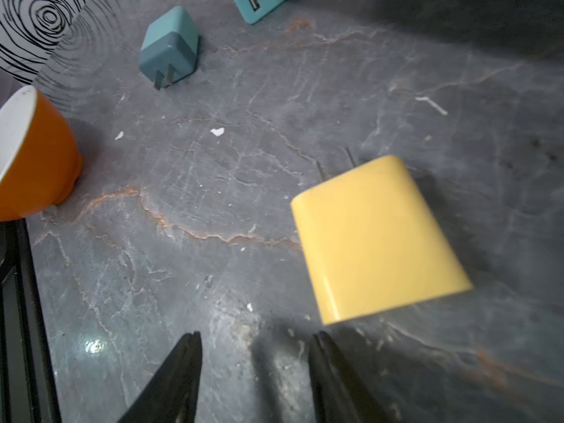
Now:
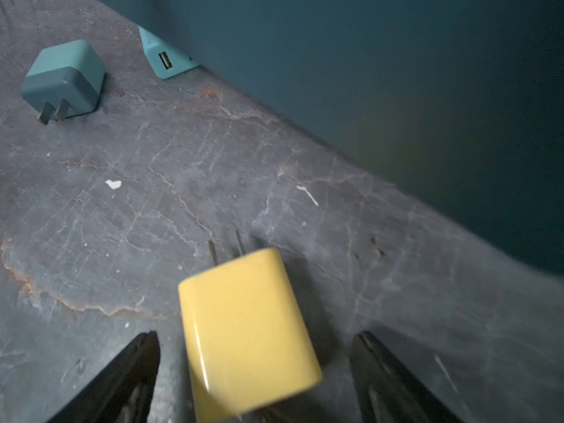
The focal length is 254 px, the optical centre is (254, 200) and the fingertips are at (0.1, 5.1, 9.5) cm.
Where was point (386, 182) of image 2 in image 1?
[558, 67]
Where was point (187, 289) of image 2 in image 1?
[300, 203]
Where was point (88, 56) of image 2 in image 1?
[185, 20]
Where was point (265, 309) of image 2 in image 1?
[391, 215]
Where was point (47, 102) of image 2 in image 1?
[157, 70]
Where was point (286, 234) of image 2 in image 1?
[404, 152]
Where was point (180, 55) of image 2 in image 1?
out of view
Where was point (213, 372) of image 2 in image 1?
[337, 277]
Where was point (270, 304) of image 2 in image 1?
[397, 210]
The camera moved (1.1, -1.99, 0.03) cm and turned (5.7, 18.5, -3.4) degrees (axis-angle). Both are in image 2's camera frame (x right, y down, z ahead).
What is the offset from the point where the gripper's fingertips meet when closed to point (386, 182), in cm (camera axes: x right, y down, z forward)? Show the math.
Match in image 1: (558, 67)
Lens distortion: small, but non-square pixels can throw off triangulation
Depth ≈ 12.4 cm
Right of the camera = (x - centre x) * depth / focal length = (386 - 254) * 12.4 / 254 = 6.4 cm
Down from the camera = (y - centre y) * depth / focal length = (182 - 200) * 12.4 / 254 = -0.9 cm
From the fingertips = (right, down, depth) - fingertips = (6.4, -0.9, 12.4) - (0.1, 5.1, 9.5) = (6.3, -6.0, 2.9) cm
Would closing now pinch that exact spot? no
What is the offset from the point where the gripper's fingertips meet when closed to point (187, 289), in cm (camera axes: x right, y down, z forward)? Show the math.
Match in image 1: (300, 203)
Lens distortion: small, but non-square pixels can throw off triangulation
Depth ≈ 9.2 cm
Right of the camera ≈ -2.4 cm
Down from the camera ≈ 3.0 cm
From the fingertips = (right, down, depth) - fingertips = (-2.4, 3.0, 9.2) - (0.1, 5.1, 9.5) = (-2.5, -2.1, -0.3) cm
Would closing now pinch that exact spot? no
